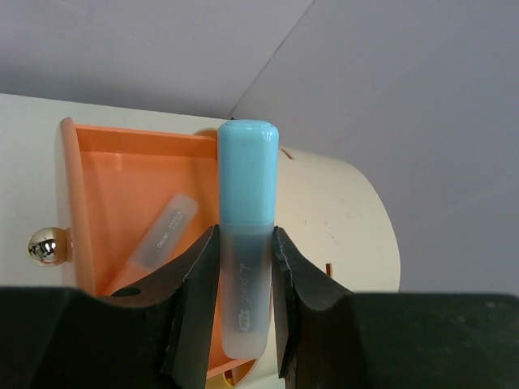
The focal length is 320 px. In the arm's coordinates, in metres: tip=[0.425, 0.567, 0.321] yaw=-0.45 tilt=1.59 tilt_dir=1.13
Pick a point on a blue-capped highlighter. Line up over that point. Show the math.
Blue-capped highlighter: at (247, 142)
Going straight down, the gripper lands at: (246, 234)
Gap right in the image ≈ -0.025 m
Gap up in the image ≈ 0.010 m
Image right, in the arm's axes = (cos(yaw), sin(yaw)) = (cos(-0.45), sin(-0.45)) = (0.900, -0.435)
Image up, in the arm's axes = (-sin(yaw), cos(yaw)) = (0.435, 0.900)
Move = gap right × image right + gap up × image up = -0.025 × (0.900, -0.435) + 0.010 × (0.435, 0.900) = (-0.018, 0.020) m
Goal = tip + move = (0.425, 0.567) + (-0.018, 0.020) = (0.407, 0.587) m
Distance to move = √((-0.018)² + 0.020²) = 0.027 m
Lined up before moving (within 0.02 m)? 0.027 ≥ 0.02, so no
